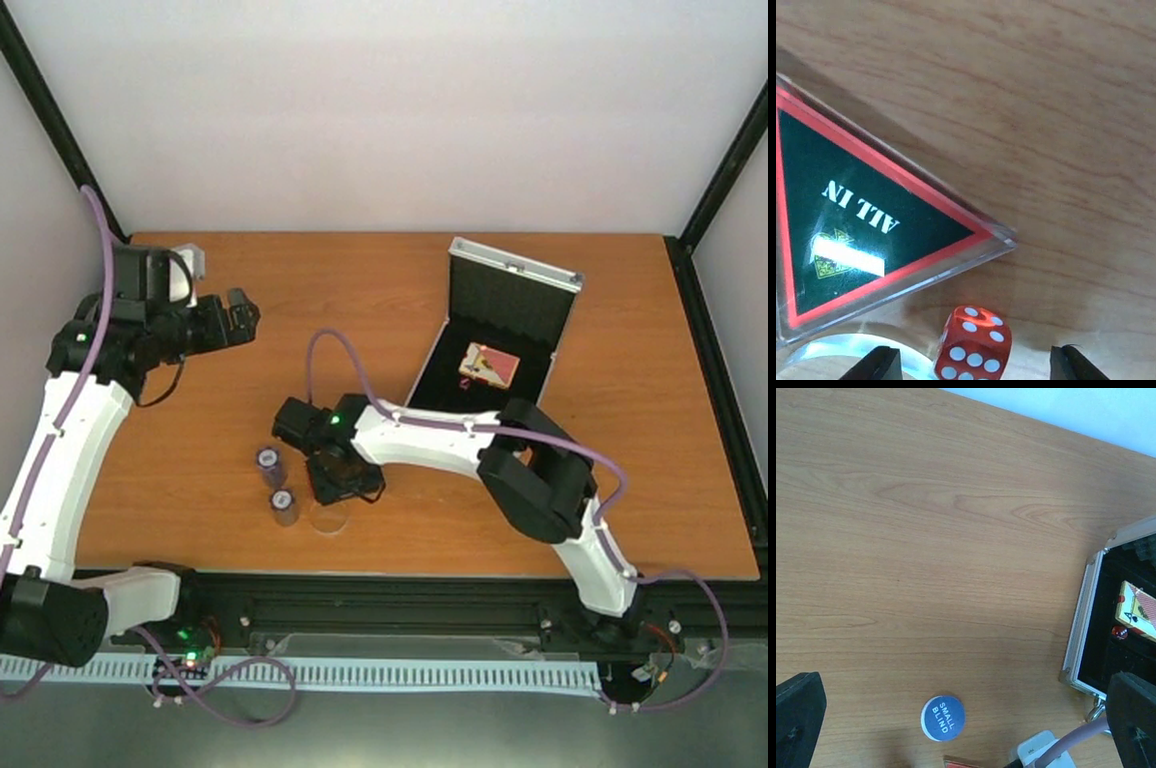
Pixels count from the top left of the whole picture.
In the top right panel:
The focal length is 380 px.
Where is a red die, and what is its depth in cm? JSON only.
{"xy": [971, 351], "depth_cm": 8.7}
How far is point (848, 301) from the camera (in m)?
0.097
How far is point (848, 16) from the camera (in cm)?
8.1
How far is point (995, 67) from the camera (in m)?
0.082
